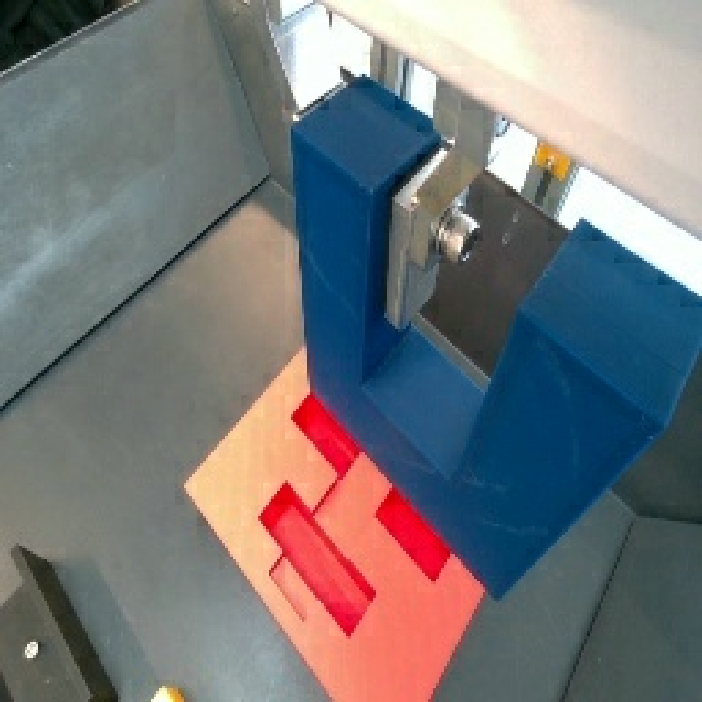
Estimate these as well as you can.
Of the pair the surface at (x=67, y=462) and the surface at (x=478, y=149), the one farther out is the surface at (x=67, y=462).
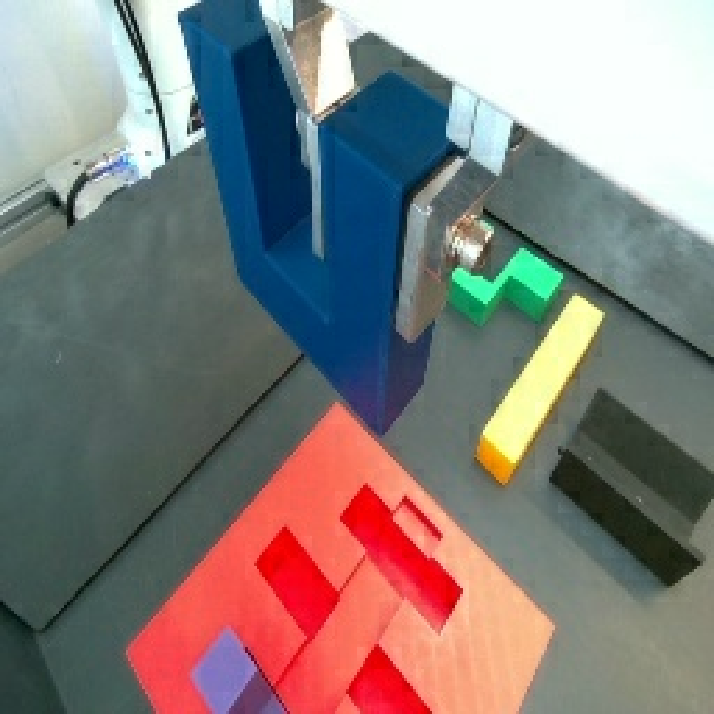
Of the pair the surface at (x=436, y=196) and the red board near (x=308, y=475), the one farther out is the red board near (x=308, y=475).
